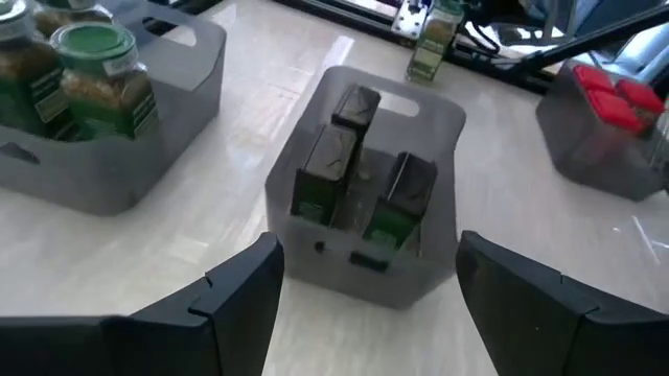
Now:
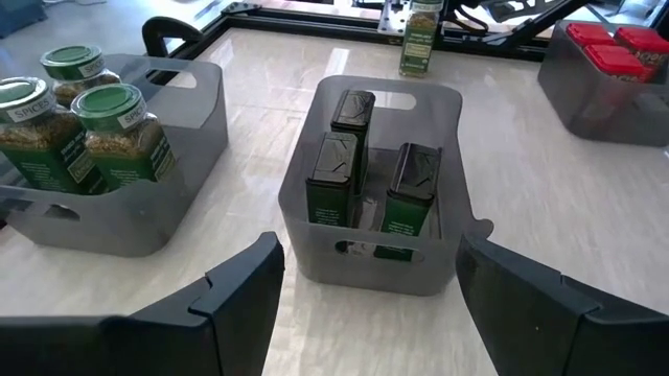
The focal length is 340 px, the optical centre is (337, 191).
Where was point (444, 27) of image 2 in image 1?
[457, 40]
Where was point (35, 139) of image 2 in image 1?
[2, 65]
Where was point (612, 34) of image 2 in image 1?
[613, 84]
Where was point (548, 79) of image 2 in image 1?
[546, 114]
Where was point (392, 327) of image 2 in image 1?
[355, 334]
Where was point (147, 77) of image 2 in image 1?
[143, 23]
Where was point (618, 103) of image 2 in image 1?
[608, 152]
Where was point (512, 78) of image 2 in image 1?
[512, 105]
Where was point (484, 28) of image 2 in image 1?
[495, 50]
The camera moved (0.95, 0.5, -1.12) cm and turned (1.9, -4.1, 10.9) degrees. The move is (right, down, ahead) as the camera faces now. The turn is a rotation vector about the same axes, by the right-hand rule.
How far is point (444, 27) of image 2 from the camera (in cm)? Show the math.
Match in image 1: (457, 40)
Lens distortion: small
With the camera's turn undone = (457, 40) rotated by (-1.9, 4.1, -10.9) degrees = (453, 27)
Disparity in x = 453 - 444 = 9 px, too small to triangulate
Depth by eye ≈ 62.6 cm
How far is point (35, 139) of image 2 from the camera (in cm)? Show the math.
Match in image 1: (2, 65)
Lens distortion: small
With the camera's turn undone = (2, 65) rotated by (-1.9, 4.1, -10.9) degrees = (34, 144)
Disparity in y = 144 - 139 = 5 px, too small to triangulate
Depth by eye ≈ 26.0 cm
